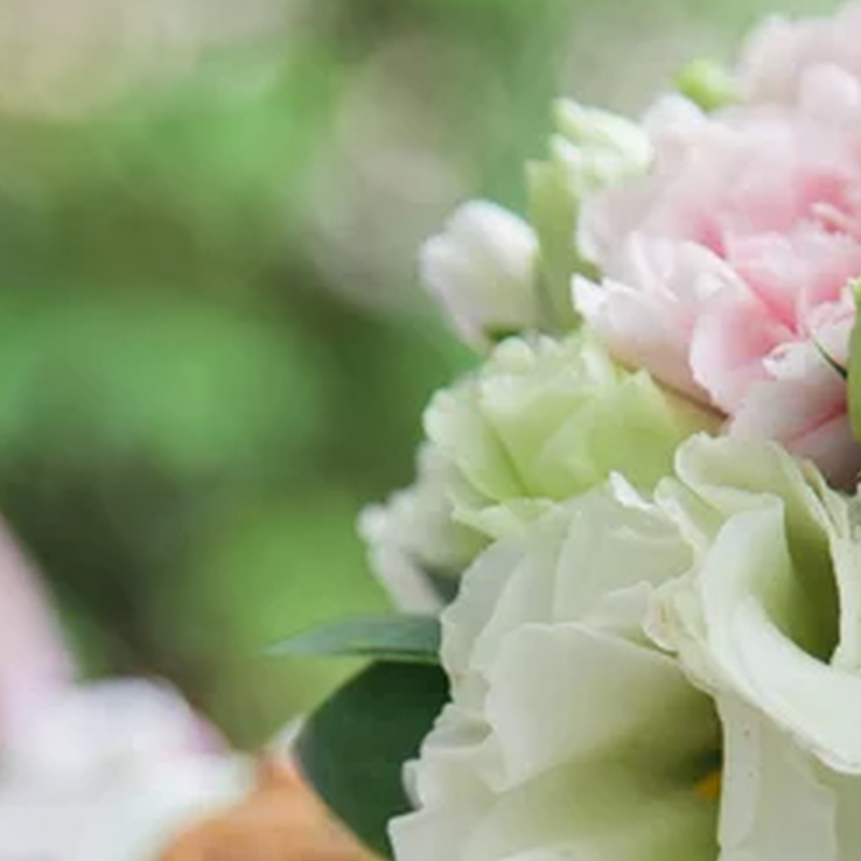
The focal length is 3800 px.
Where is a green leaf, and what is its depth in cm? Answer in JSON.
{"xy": [372, 743], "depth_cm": 47.1}
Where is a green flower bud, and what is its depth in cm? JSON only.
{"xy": [568, 187], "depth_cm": 45.8}
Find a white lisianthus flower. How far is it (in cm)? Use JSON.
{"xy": [645, 838], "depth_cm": 41.4}
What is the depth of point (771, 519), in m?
0.40
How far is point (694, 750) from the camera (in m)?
0.42
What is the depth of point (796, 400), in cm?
40.8
